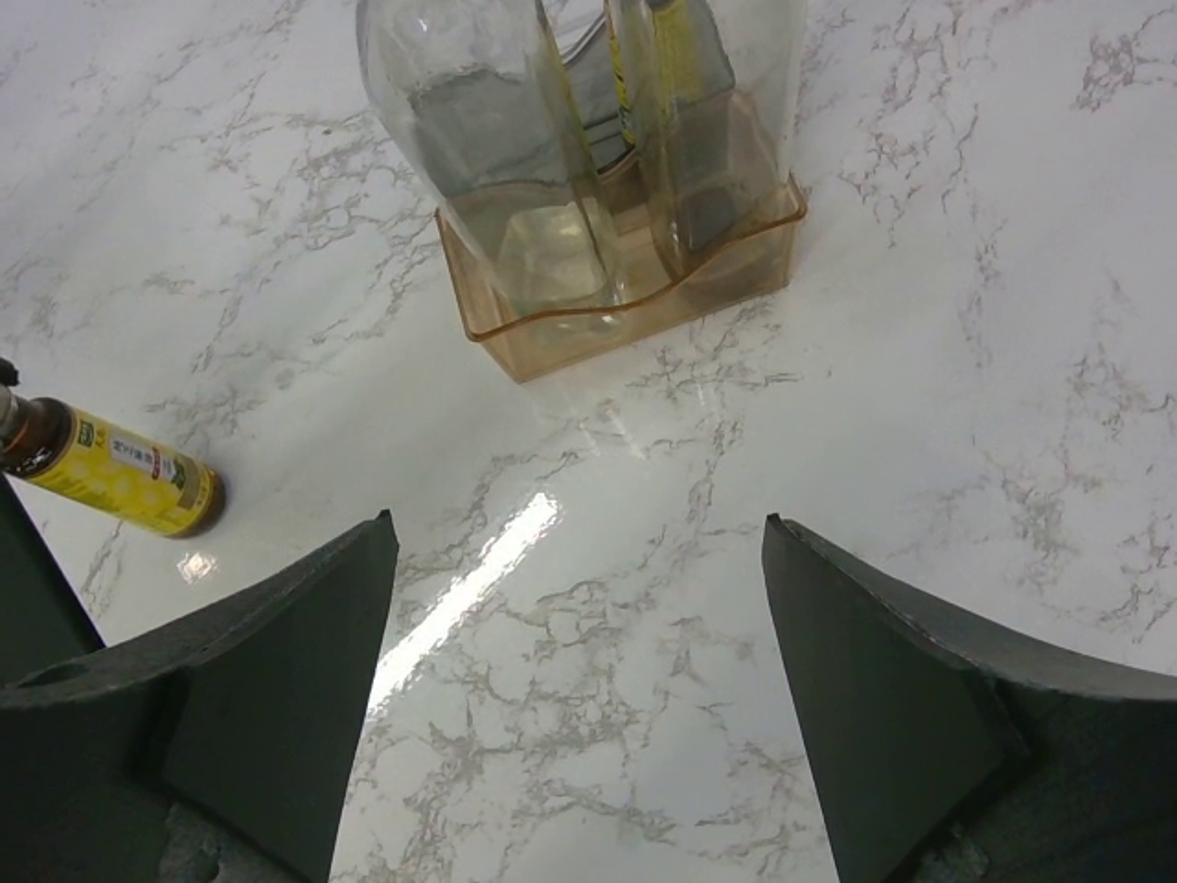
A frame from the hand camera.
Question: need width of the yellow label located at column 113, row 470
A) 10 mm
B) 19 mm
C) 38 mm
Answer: C

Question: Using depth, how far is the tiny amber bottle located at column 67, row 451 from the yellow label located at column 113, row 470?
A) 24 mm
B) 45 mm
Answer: A

